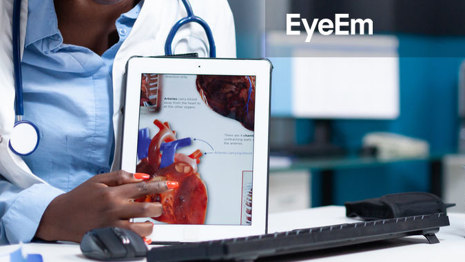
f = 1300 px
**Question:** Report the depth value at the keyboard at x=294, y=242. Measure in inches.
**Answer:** 60.0 in

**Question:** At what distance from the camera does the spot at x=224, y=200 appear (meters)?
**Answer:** 1.708 m

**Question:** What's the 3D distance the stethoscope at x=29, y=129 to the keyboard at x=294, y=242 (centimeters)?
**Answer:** 48.6 cm

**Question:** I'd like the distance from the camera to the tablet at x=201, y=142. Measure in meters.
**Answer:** 1.723 m

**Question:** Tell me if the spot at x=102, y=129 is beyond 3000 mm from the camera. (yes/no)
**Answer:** no

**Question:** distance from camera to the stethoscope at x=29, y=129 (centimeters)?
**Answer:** 179.5 cm

